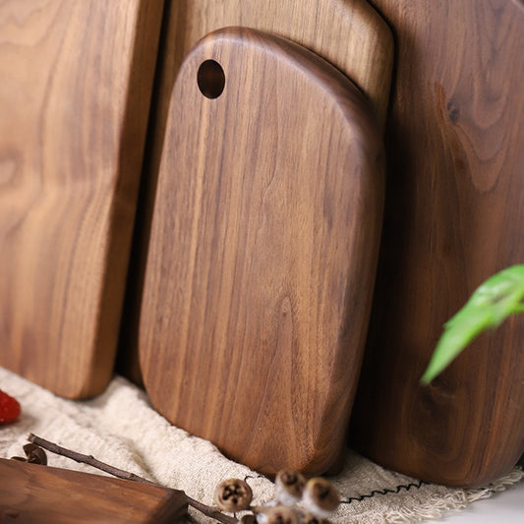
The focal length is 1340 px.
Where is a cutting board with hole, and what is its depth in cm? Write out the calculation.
Position in the image: (262, 252)
Edge pixels: (258, 468), (269, 35)
Apparent size = √((269 - 258)² + (468 - 35)²) = 433 px
Physical size ≈ 25.2 cm
Distance from the camera = focal length × physical size / apparent size = 1340 × 25.2 / 433 = 78.0 cm
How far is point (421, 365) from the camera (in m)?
0.785
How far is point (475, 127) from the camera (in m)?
0.743
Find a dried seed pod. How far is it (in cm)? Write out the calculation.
Position in the image: (233, 495)
Edge pixels: (213, 497), (252, 494)
Apparent size = √((252 - 213)² + (497 - 494)²) = 39 px
Physical size ≈ 1.9 cm
Distance from the camera = focal length × physical size / apparent size = 1340 × 1.9 / 39 = 65.3 cm
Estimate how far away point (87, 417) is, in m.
0.874
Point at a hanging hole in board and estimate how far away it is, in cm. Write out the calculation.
Position in the image: (210, 79)
Edge pixels: (209, 60), (212, 97)
Apparent size = √((212 - 209)² + (97 - 60)²) = 37 px
Physical size ≈ 2.3 cm
Distance from the camera = focal length × physical size / apparent size = 1340 × 2.3 / 37 = 83.3 cm
